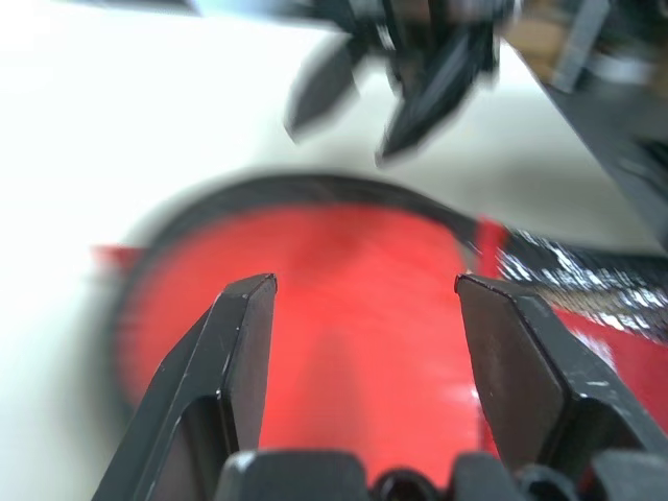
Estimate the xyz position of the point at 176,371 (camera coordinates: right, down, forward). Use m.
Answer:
(-0.024, 0.018, 0.064)

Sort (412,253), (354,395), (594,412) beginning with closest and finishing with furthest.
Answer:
(594,412), (354,395), (412,253)

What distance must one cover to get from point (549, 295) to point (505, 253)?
3.3 cm

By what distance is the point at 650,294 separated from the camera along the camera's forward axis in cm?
21.9

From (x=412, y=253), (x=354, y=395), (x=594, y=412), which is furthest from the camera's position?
(x=412, y=253)

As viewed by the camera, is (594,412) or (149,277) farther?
(149,277)

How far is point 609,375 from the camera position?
63 mm

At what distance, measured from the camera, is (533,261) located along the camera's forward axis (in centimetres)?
22.9

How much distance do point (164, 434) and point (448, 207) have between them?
0.23 metres

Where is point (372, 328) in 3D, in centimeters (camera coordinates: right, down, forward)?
(1.7, 3.2, 18.4)

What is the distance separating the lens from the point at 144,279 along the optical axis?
0.621 ft

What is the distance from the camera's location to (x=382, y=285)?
0.669ft

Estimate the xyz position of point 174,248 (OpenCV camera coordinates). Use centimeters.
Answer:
(-8.0, -0.4, 20.7)

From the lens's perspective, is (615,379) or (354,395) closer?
(615,379)

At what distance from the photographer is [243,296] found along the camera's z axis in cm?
7.7

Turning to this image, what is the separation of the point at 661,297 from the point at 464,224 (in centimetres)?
11.0

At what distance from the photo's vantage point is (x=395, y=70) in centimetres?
20.2

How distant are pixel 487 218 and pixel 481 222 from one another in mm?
19

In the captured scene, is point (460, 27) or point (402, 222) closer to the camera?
point (460, 27)

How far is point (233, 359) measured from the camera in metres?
0.07

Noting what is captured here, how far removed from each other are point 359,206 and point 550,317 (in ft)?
0.59

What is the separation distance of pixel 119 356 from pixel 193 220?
0.09m

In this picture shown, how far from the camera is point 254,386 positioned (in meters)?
0.07
